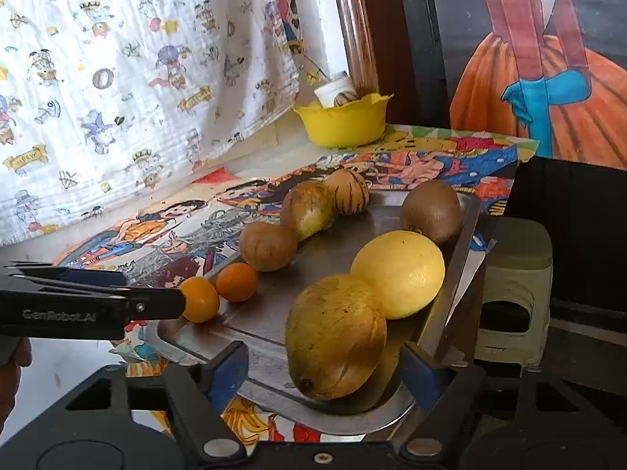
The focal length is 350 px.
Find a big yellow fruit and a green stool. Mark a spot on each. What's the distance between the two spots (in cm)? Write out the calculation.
Big yellow fruit: at (403, 264), depth ~ 19.7 cm
Green stool: at (513, 322), depth ~ 79.0 cm
Gap in the image plane ~ 46.9 cm
Depth gap = 79.0 - 19.7 = 59.3 cm
Straight-line distance = sqrt(gap in the image plane**2 + depth gap**2) = sqrt(46.9**2 + 59.3**2) = 75.6 cm
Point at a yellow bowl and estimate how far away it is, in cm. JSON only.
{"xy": [354, 124], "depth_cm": 63.8}
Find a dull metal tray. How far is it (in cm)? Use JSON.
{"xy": [256, 320], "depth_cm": 24.5}
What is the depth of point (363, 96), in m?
0.79
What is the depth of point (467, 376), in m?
0.08
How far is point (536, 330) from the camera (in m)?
0.76
